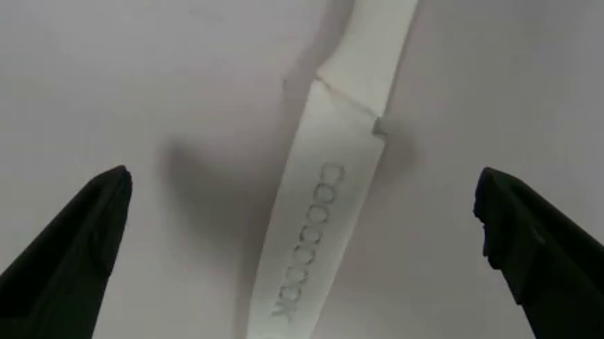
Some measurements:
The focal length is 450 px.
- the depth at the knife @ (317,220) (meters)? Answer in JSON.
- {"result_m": 0.154}
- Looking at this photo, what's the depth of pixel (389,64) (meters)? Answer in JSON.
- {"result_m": 0.148}
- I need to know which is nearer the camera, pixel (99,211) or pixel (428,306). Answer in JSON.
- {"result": "pixel (99,211)"}
